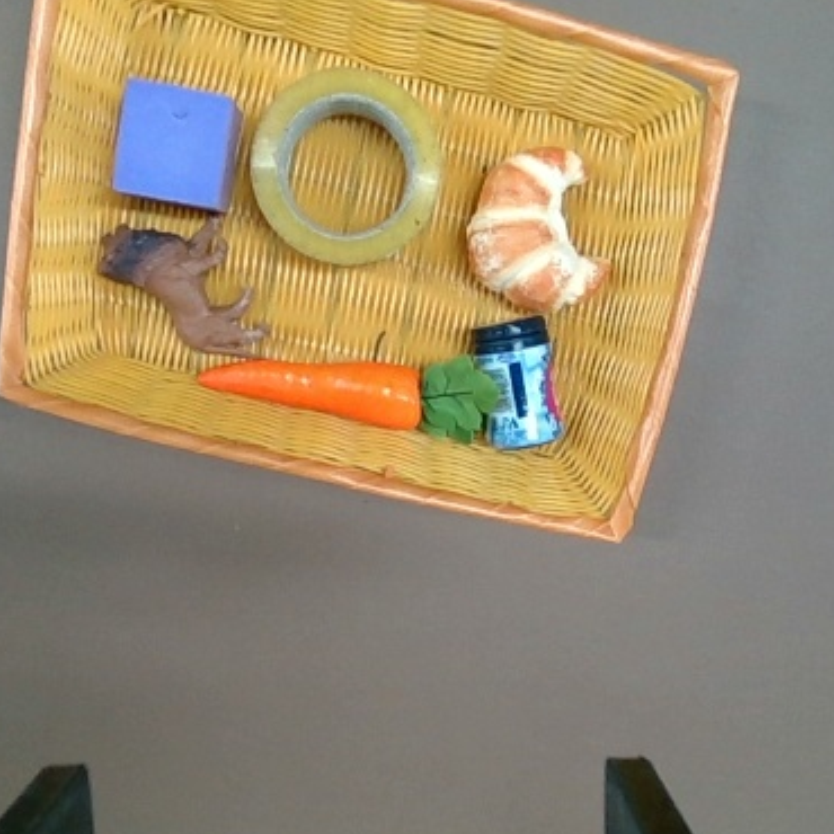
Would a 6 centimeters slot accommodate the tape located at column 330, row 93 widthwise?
no
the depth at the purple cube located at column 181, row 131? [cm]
49 centimeters
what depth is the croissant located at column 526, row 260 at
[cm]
53 centimeters
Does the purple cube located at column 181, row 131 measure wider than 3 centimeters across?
yes
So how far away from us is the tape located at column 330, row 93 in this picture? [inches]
20 inches
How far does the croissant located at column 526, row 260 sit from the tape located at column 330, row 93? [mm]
151 millimeters
